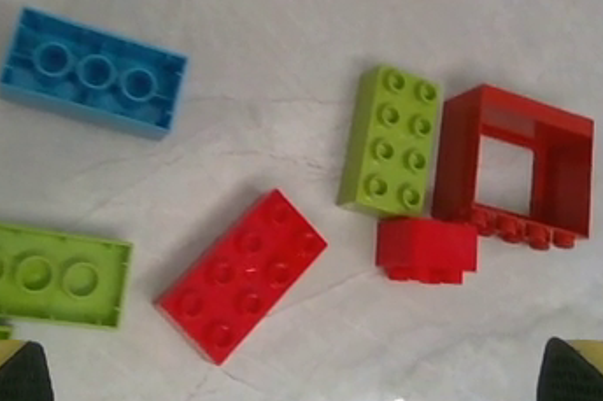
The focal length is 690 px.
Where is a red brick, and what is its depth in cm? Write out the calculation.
Pixel: (244, 275)
Opposite edges: (185, 336), (304, 217)
Size in pixels = √((304 − 185)² + (336 − 217)²) = 168 px
Physical size ≈ 6.4 cm
Distance = focal length × physical size / size in pixels = 690 × 6.4 / 168 = 26.3 cm
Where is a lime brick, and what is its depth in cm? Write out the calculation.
Pixel: (391, 139)
Opposite edges: (380, 216), (404, 73)
Size in pixels = √((404 − 380)² + (216 − 73)²) = 145 px
Physical size ≈ 6.4 cm
Distance = focal length × physical size / size in pixels = 690 × 6.4 / 145 = 30.5 cm
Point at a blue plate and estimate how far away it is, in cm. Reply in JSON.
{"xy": [93, 70], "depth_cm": 26.1}
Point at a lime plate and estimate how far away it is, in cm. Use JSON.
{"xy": [32, 270], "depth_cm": 24.3}
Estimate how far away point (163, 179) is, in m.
0.277
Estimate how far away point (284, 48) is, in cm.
31.0
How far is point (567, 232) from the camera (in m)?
0.307
